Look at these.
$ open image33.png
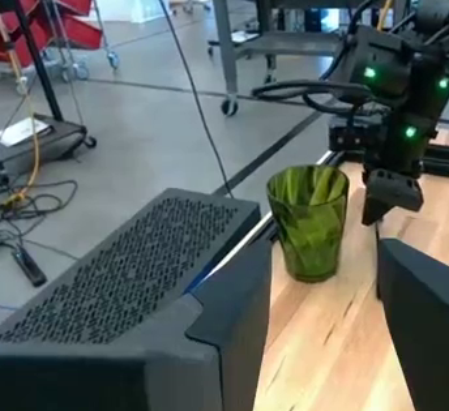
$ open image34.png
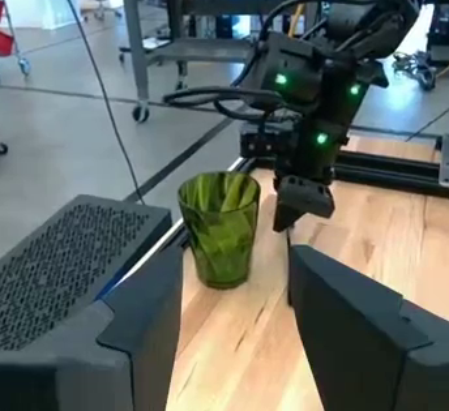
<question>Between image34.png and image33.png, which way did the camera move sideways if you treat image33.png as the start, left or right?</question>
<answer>right</answer>
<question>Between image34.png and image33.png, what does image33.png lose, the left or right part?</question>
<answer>right</answer>
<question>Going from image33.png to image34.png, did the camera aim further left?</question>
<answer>no</answer>
